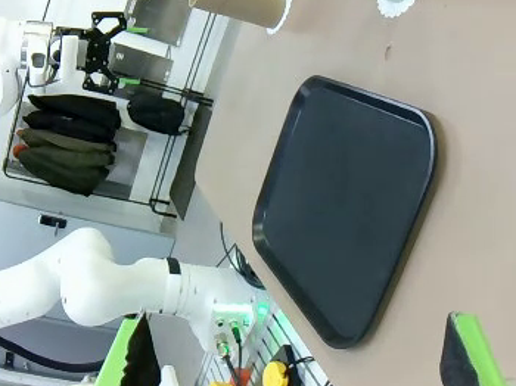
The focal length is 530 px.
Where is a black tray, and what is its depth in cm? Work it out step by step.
Location: (348, 177)
Opposite edges: (301, 310), (378, 96)
Size in pixels = √((378 - 301)² + (310 - 96)²) = 227 px
Actual size ≈ 26.5 cm
Distance = focal length · actual size / size in pixels = 530 · 26.5 / 227 = 61.9 cm
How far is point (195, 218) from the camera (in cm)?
410.7
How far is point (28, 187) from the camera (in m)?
4.10
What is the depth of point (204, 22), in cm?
425.2
